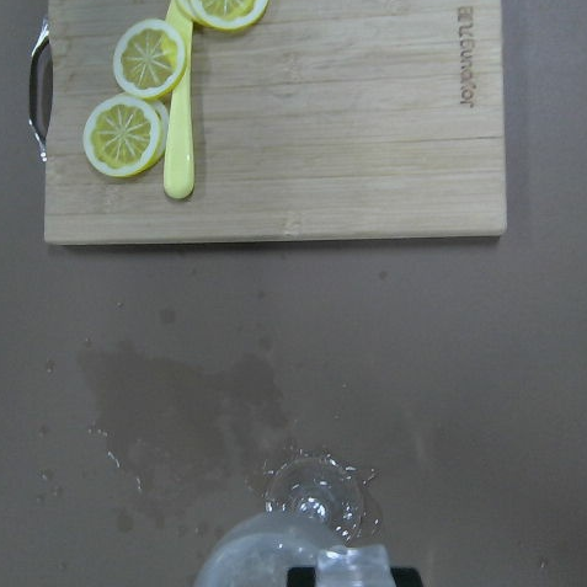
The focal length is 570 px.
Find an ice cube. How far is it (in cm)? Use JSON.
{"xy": [353, 567], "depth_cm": 15.3}
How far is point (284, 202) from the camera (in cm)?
39.9
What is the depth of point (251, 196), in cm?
40.2
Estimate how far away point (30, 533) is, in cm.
42.8
